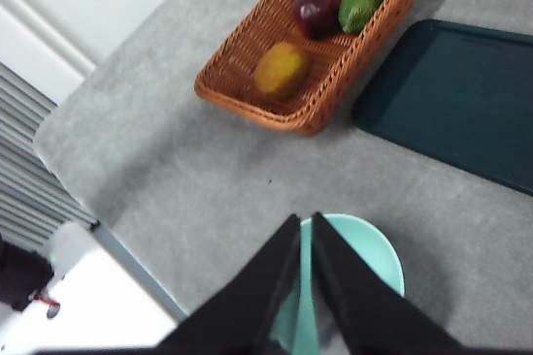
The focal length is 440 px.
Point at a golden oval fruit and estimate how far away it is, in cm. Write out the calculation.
Position in the image: (282, 70)
Edges: (257, 63), (303, 81)
Apparent span = √((303 - 257)² + (81 - 63)²) = 49 px
True span ≈ 6.0 cm
Depth = focal length × true span / apparent span = 440 × 6.0 / 49 = 53.9 cm
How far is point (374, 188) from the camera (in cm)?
42.1
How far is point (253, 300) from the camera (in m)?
0.079
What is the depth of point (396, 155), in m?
0.433
